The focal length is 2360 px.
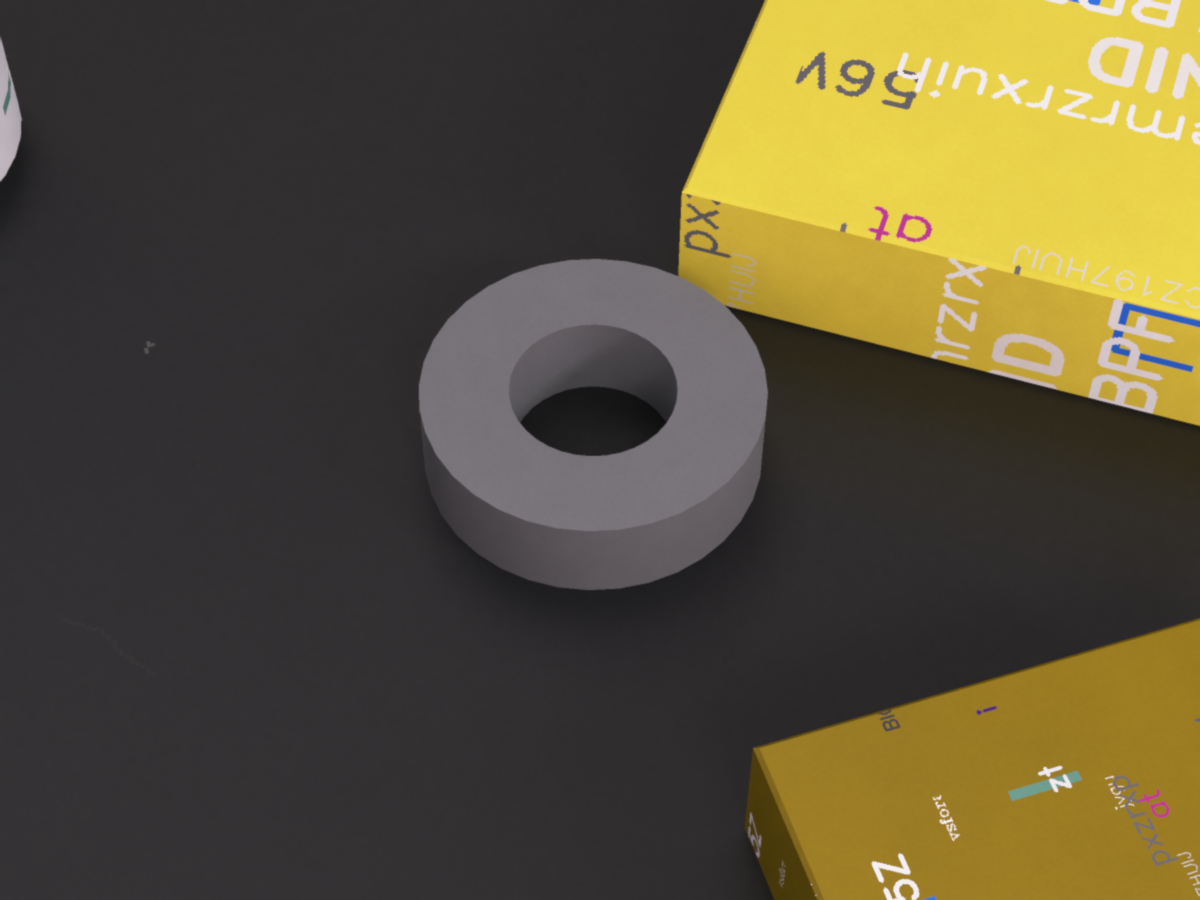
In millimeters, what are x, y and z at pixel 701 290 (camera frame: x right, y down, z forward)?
(20, -31, 463)

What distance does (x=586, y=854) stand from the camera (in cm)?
40.9

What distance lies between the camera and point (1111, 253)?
45.2 centimetres

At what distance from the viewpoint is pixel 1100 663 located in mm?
399

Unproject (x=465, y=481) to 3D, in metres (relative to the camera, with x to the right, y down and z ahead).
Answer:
(-0.025, 0.006, 0.434)

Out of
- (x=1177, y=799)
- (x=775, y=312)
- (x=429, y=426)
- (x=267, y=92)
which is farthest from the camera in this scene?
(x=267, y=92)

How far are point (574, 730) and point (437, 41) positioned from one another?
182 millimetres

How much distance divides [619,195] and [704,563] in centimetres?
9.6

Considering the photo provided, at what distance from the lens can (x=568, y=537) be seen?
43.0 cm

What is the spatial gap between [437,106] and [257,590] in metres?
0.131

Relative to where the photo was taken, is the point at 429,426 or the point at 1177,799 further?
the point at 429,426

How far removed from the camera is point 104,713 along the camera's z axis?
1.398 ft

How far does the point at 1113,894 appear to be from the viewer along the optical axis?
1.223ft

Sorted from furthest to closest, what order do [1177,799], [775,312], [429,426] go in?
[775,312], [429,426], [1177,799]

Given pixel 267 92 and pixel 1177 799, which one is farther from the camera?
pixel 267 92

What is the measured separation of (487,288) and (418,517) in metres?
0.047

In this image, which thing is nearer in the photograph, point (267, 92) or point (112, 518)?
point (112, 518)

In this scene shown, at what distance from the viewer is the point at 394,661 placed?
17.04 inches

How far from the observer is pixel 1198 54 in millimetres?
485

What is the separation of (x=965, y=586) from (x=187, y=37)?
22.0 cm

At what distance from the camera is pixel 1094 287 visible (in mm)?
447

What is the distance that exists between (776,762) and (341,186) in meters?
0.181

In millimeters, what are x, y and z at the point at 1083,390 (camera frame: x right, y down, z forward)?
(96, -12, 469)
